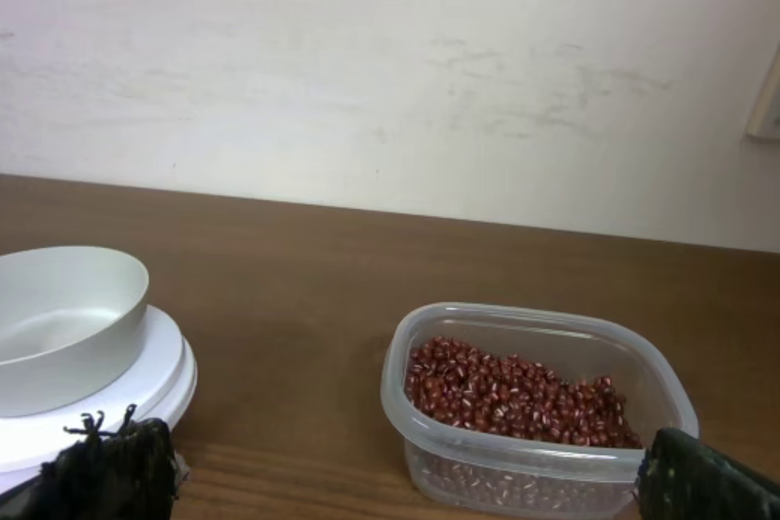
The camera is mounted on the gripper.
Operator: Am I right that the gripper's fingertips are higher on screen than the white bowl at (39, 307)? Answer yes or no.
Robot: no
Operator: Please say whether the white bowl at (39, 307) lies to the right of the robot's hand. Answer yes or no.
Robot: no
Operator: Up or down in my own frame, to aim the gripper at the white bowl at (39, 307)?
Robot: down
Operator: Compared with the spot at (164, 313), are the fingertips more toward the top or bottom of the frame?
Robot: bottom
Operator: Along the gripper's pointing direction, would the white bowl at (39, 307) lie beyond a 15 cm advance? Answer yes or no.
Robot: yes
